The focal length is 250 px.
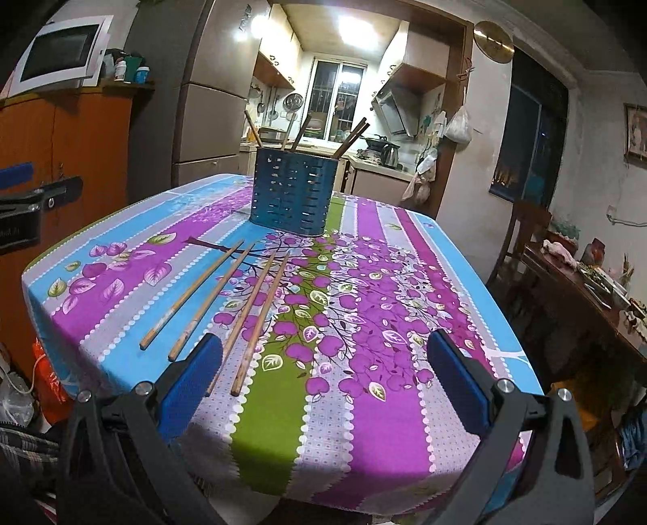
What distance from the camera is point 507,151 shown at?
1.313 metres

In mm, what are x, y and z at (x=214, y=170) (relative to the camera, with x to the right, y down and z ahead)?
(-565, -495, 1114)

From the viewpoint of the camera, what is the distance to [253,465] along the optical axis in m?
0.116

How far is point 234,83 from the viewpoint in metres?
0.963

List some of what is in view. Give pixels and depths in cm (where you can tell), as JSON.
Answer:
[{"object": "wooden chair", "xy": [522, 238]}, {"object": "cluttered side table", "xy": [595, 291]}, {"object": "blue perforated utensil holder", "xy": [293, 194], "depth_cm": 40.2}]

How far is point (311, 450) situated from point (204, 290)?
0.658ft

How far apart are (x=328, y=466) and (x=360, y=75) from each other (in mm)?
4085

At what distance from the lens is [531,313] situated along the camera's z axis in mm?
1380

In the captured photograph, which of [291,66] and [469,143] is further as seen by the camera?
[291,66]

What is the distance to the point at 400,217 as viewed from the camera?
27.35 inches

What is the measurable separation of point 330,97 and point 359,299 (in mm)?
3752

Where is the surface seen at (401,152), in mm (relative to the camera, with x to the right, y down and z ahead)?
(842, -1277, 2453)

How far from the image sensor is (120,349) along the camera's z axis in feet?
0.510

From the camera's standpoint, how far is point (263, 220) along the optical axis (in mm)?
440

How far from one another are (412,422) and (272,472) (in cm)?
11.3

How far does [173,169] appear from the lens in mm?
845

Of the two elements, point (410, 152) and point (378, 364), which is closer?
point (378, 364)

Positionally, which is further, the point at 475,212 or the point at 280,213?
the point at 475,212
